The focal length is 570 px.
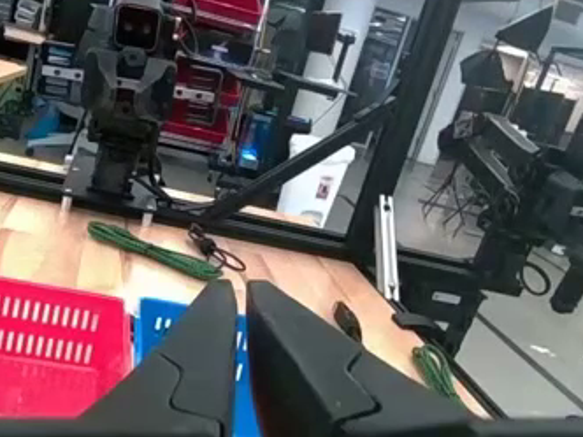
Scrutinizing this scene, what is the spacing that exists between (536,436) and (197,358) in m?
0.043

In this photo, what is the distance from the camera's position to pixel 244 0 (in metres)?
4.516

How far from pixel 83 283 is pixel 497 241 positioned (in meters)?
0.602

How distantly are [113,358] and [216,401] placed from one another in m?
0.340

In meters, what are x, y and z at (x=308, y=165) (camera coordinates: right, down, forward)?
(0.019, -0.072, 0.793)

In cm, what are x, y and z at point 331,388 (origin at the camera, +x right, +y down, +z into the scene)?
(0.4, 2.0, 6.7)

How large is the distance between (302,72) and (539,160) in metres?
3.806

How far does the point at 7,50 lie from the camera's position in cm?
407.8

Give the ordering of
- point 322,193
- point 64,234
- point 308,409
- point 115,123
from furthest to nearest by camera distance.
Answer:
1. point 322,193
2. point 115,123
3. point 64,234
4. point 308,409

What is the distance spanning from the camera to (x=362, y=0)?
15.685 feet

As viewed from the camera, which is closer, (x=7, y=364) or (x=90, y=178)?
(x=7, y=364)

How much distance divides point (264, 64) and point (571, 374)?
2.889 metres

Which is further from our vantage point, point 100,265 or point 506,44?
point 506,44

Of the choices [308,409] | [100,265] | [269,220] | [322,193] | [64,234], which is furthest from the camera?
[322,193]

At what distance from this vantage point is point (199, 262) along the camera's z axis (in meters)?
0.642

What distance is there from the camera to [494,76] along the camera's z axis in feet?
13.206

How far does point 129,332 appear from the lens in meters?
0.372

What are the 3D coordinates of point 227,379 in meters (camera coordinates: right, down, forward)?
(-0.008, 0.019, 0.068)

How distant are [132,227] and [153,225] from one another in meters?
0.036

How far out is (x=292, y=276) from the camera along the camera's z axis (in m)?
0.724

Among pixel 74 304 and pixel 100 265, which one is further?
pixel 100 265

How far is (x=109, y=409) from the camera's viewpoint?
2.28 inches

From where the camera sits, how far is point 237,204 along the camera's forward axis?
0.788 m
